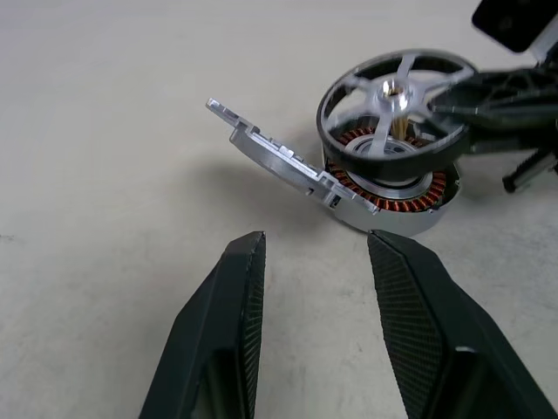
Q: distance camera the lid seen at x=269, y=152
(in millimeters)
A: 144
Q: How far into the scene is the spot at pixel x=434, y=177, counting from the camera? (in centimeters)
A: 20.2
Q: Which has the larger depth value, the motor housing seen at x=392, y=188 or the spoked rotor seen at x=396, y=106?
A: motor housing
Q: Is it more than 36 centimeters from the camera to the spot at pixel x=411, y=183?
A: no
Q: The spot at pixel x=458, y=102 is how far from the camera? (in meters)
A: 0.145
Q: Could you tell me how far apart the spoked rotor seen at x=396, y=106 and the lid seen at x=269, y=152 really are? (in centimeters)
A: 6.6
